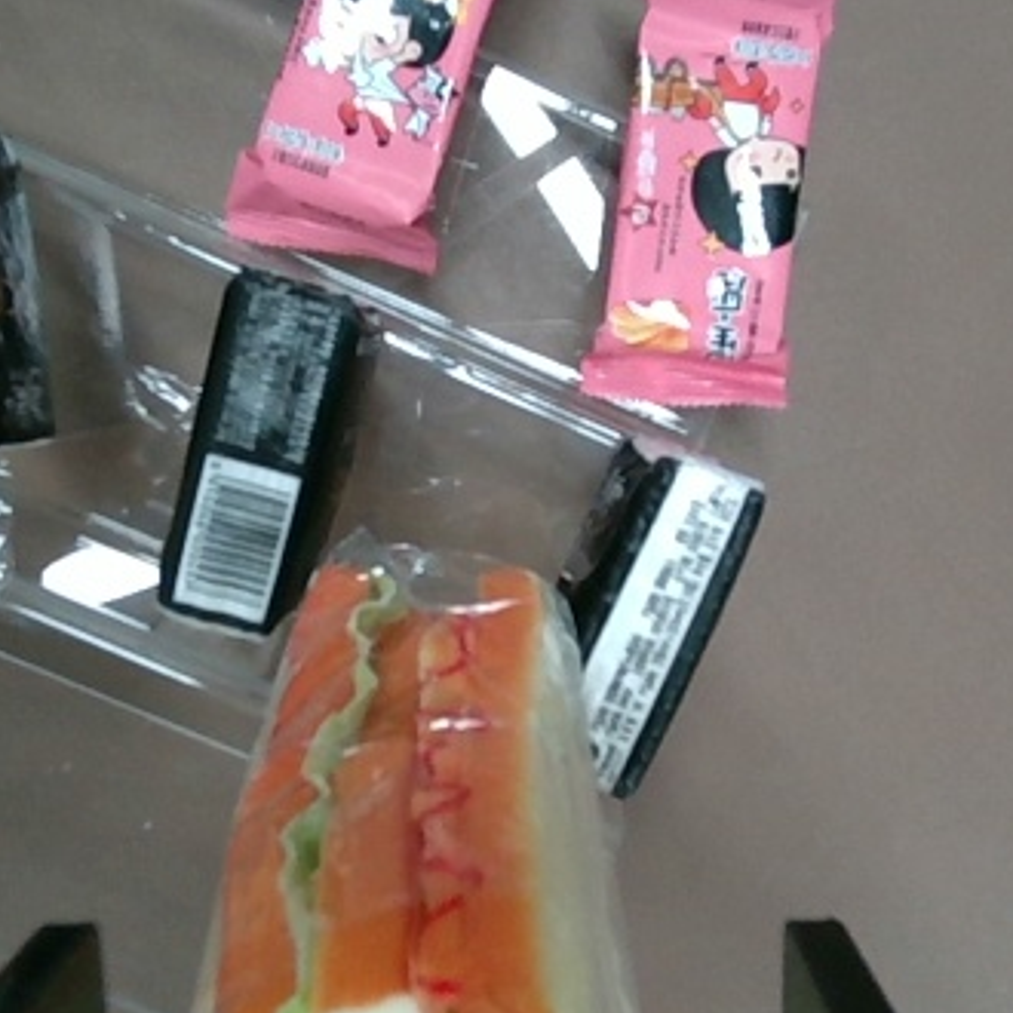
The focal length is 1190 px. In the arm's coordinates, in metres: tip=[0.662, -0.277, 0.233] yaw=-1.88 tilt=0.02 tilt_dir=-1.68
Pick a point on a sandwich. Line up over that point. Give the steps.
Sandwich: at (406, 864)
Going straight down, the gripper lands at: (455, 935)
Offset right in the picture ≈ -0.007 m
Offset up in the picture ≈ 0.005 m
Picture right, in the arm's axes = (cos(yaw), sin(yaw)) = (cos(-1.88), sin(-1.88)) = (-0.304, -0.953)
Picture up, in the arm's axes = (-sin(yaw), cos(yaw)) = (0.953, -0.304)
Move = offset right · picture right + offset up · picture up = -0.007 · (-0.304, -0.953) + 0.005 · (0.953, -0.304) = (0.007, 0.005) m
Target = tip + move = (0.662, -0.277) + (0.007, 0.005) = (0.669, -0.272) m
Distance to move = √(0.007² + 0.005²) = 0.009 m
Already lined up (within 0.02 m)? 0.009 < 0.02, so yes
